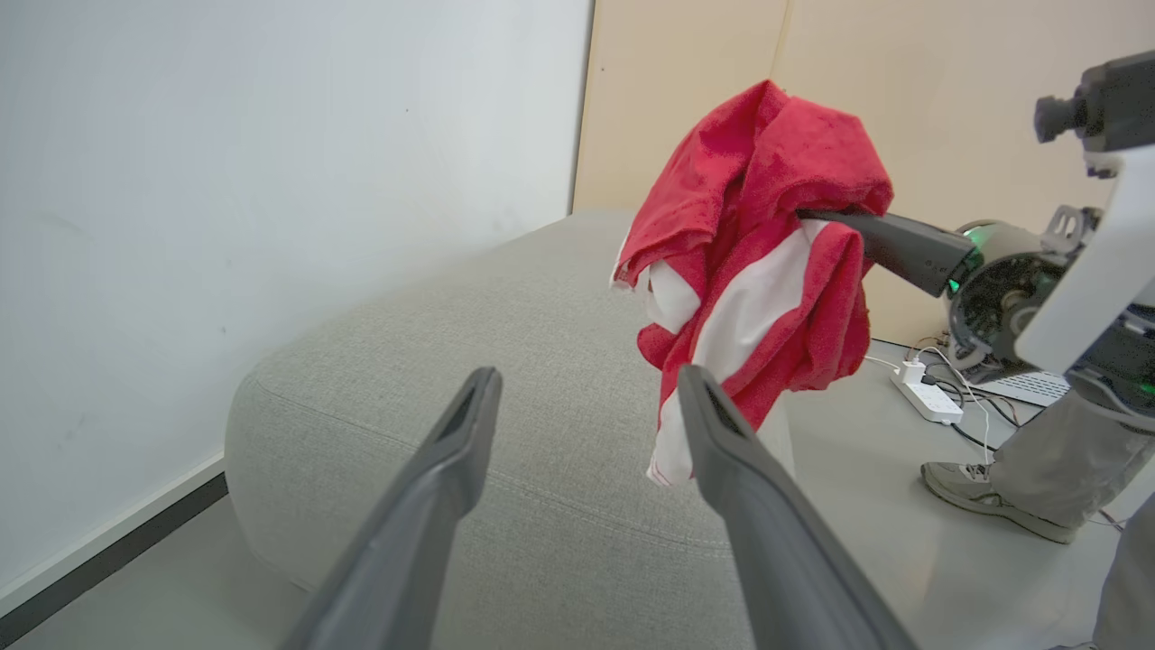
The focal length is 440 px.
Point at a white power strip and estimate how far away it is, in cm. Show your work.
Location: (926, 394)
Endpoints: (901, 364), (950, 424)
Size in the image = √((950 - 901)² + (424 - 364)²) = 77 px
Real size ≈ 18.5 cm
Depth = focal length · real size / size in the image = 440 · 18.5 / 77 = 105.7 cm
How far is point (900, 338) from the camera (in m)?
1.371
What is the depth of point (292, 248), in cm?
67.0
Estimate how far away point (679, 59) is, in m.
1.268
